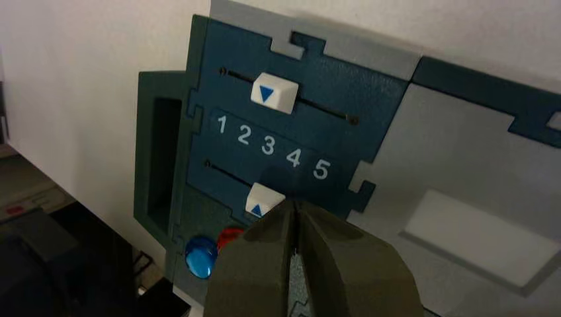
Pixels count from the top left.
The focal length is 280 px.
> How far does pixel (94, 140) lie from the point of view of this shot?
Approximately 369 mm
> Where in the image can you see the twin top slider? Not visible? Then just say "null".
(273, 95)
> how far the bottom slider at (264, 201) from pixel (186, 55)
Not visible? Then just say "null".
Approximately 182 mm
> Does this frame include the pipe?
No
